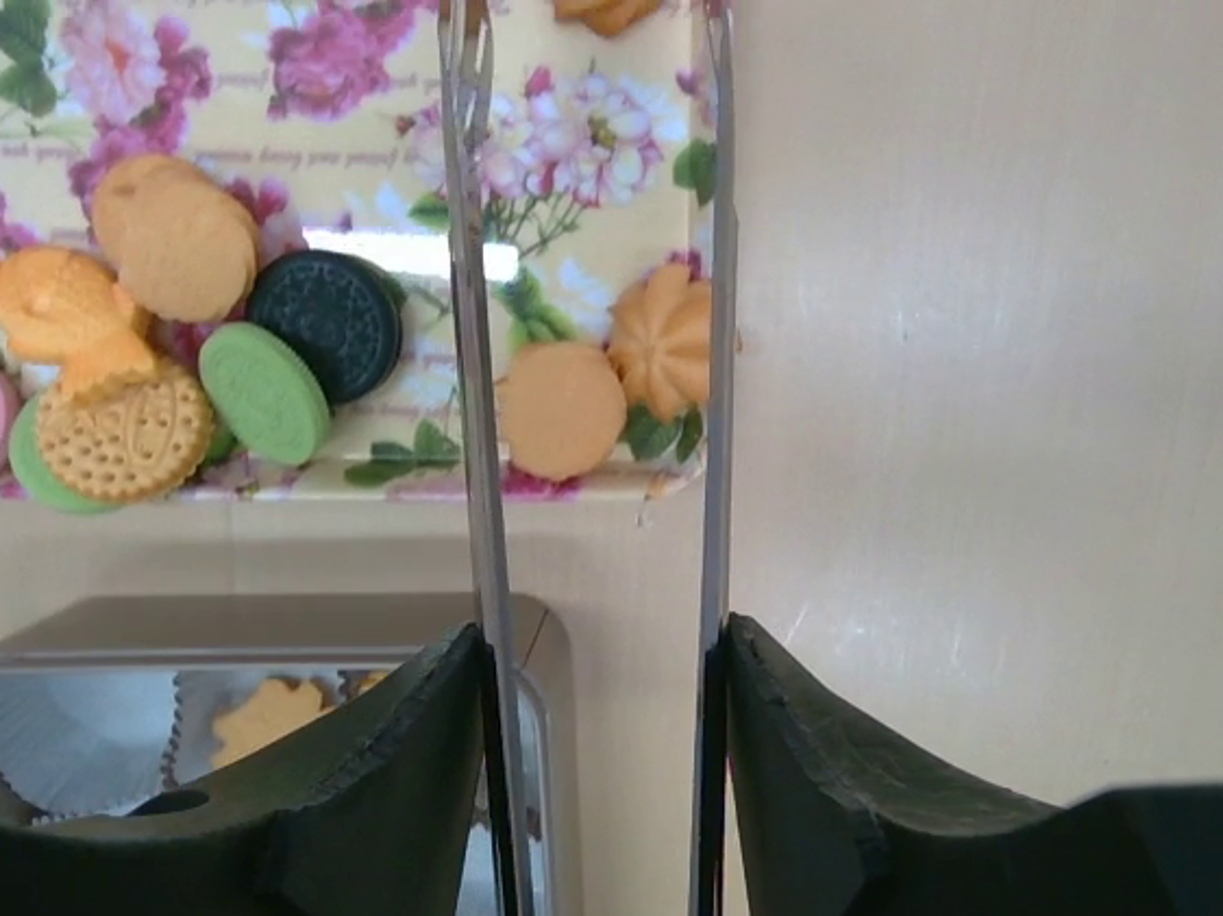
Q: Which thirds line could the floral tray located at (299, 98) reach without crossing the centre of the frame: right or left?
A. left
B. right
A: A. left
Q: Is it true that the part of the floral tray located at (299, 98) is anywhere but the right half of the image?
A. yes
B. no
A: A. yes
